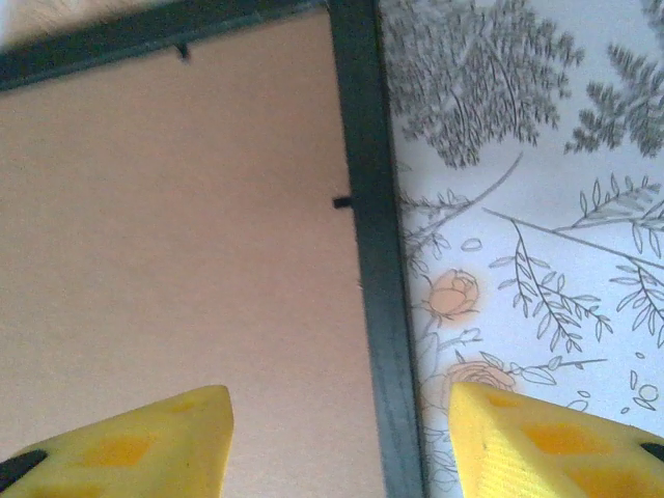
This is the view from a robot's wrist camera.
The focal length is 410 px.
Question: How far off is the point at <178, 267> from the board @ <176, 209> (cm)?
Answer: Approximately 2.5 cm.

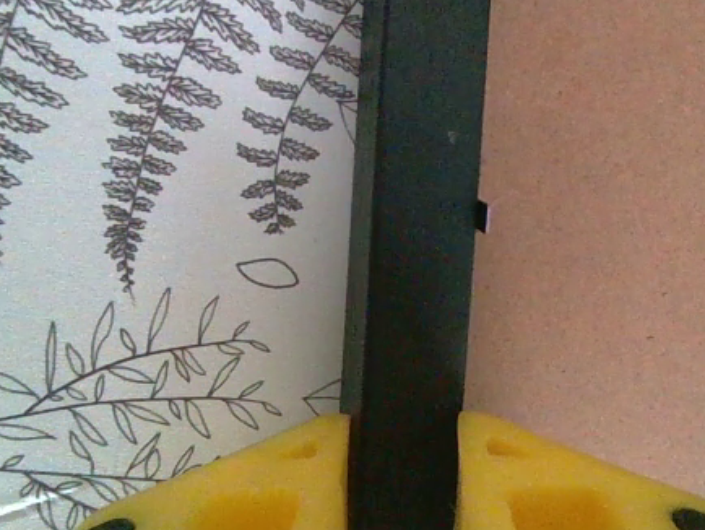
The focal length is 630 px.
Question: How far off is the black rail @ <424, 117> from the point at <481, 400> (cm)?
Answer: Approximately 4.9 cm.

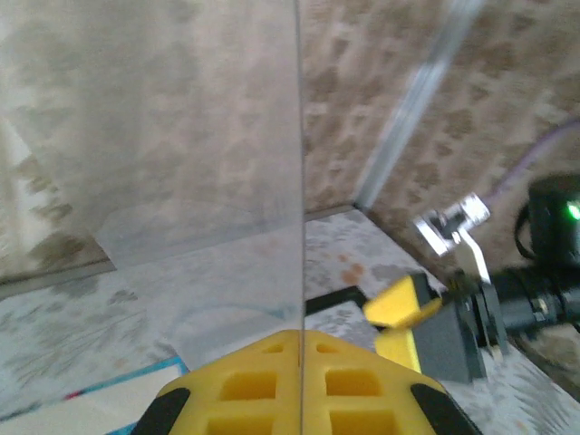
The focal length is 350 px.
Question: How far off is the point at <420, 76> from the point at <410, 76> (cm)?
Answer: Approximately 2.6 cm.

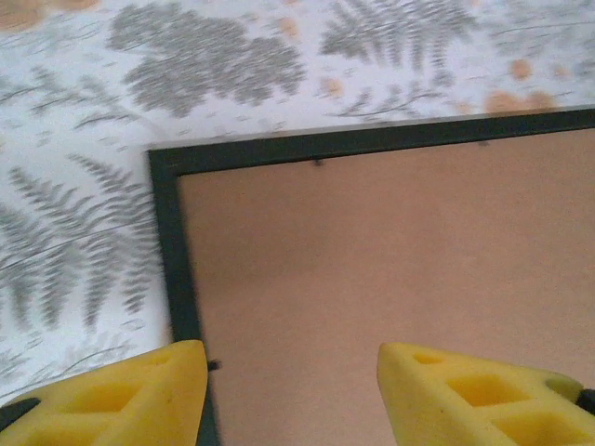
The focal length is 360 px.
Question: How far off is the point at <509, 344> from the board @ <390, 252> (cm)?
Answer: Approximately 10.2 cm.

